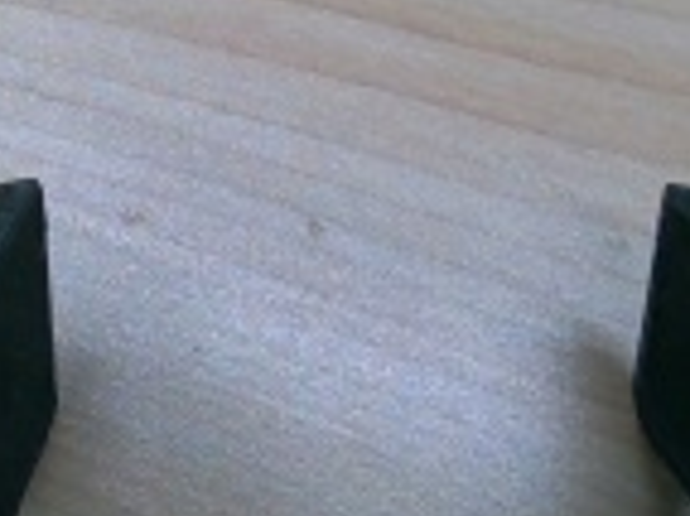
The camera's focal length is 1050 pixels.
Tell me the distance between the spot at 668,118 and the spot at 156,311. Give it in centimetres. Tell me briefly.
approx 6.4cm
What depth does the camera see the spot at 156,311 at, in centimetres? Tell me briefly.
11.0cm, roughly.
Which is farther away in this picture, the spot at 533,339 or the spot at 518,2? Tell me briefly.
My answer is the spot at 518,2.
How far does the spot at 118,142 lie from the point of view of this shot, in centimetres? Tell me briefly.
The depth is 11.9cm.
What depth does the camera see the spot at 668,118 at, in centimetres? Tell me briefly.
The spot at 668,118 sits about 12.6cm away.
So how far is the spot at 118,142 from the spot at 533,339, in centimetres? Tell me briefly.
About 5.1cm apart.
How far does the camera sit from the spot at 595,441, in centimetres? Tell me briefly.
Looks like 10.7cm.
